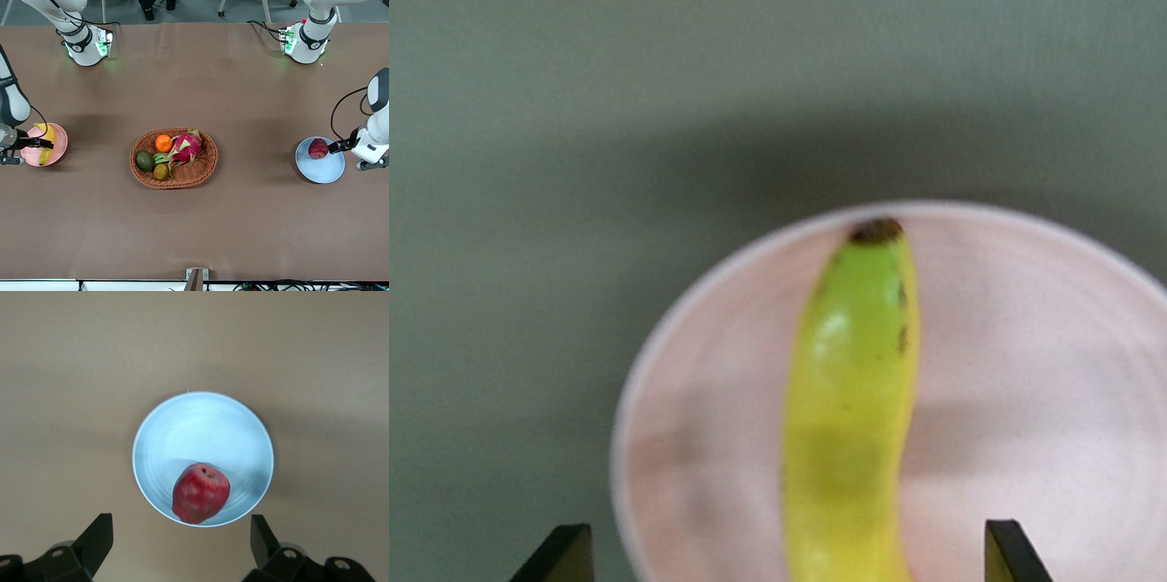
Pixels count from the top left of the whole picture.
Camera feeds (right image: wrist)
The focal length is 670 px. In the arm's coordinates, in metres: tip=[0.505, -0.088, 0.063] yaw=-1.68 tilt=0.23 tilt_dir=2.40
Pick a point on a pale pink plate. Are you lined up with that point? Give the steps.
Pale pink plate: pixel (1087, 409)
Going straight down, the gripper lands at: (810, 460)
Error right in the image ≈ 0.084 m
Error up in the image ≈ 0.007 m
Image right, in the arm's axes = (cos(yaw), sin(yaw)) = (cos(-1.68), sin(-1.68)) = (-0.109, -0.994)
Image up, in the arm's axes = (-sin(yaw), cos(yaw)) = (0.994, -0.109)
Move = error right × image right + error up × image up = 0.084 × (-0.109, -0.994) + 0.007 × (0.994, -0.109) = (-0.002, -0.084) m
Target = tip + move = (0.505, -0.088) + (-0.002, -0.084) = (0.503, -0.172) m
Distance to move = √((-0.002)² + (-0.084)²) = 0.084 m
Lined up (within 0.02 m)? 0.084 ≥ 0.02, so no
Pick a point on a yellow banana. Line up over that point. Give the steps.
Yellow banana: pixel (851, 459)
Going straight down, the gripper lands at: (810, 460)
Error right in the image ≈ 0.012 m
Error up in the image ≈ 0.000 m
Image right, in the arm's axes = (cos(yaw), sin(yaw)) = (cos(-1.68), sin(-1.68)) = (-0.109, -0.994)
Image up, in the arm's axes = (-sin(yaw), cos(yaw)) = (0.994, -0.109)
Move = error right × image right + error up × image up = 0.012 × (-0.109, -0.994) + 0.000 × (0.994, -0.109) = (-0.001, -0.012) m
Target = tip + move = (0.505, -0.088) + (-0.001, -0.012) = (0.504, -0.100) m
Distance to move = √((-0.001)² + (-0.012)²) = 0.012 m
Lined up already (within 0.02 m)? 0.012 < 0.02, so yes
